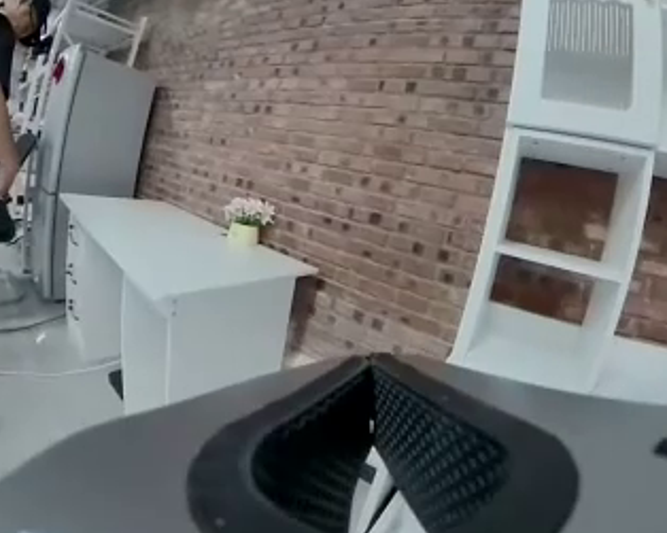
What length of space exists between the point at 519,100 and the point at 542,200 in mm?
355

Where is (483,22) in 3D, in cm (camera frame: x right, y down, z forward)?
(46.7, -73.8, 73.5)

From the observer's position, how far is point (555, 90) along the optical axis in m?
0.461

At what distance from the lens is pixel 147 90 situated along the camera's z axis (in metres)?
1.612

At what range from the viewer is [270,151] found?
1257 millimetres

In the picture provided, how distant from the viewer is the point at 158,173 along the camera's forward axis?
1.767 meters

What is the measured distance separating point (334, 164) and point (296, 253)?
37.5 centimetres

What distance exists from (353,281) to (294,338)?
1.219ft

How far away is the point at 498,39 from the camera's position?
72.6 centimetres

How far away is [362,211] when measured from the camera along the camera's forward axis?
3.506ft

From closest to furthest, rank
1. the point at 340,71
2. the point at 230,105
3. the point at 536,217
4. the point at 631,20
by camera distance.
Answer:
the point at 631,20, the point at 536,217, the point at 340,71, the point at 230,105

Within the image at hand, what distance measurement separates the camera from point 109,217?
3.834ft

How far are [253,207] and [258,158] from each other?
25.4 cm

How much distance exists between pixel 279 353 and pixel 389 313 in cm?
41.7

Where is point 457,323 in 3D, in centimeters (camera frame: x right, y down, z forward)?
(37.2, 18.4, 95.2)

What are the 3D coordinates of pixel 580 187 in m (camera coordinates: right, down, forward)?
(0.653, -0.177, 0.690)

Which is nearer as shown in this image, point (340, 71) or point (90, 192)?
point (340, 71)

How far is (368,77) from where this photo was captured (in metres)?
0.977

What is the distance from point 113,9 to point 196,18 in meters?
2.066

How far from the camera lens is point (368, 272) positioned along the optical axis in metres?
1.088

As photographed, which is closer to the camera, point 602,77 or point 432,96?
point 602,77

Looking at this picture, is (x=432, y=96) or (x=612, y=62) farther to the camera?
(x=432, y=96)

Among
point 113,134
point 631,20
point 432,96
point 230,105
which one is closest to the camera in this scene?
point 631,20
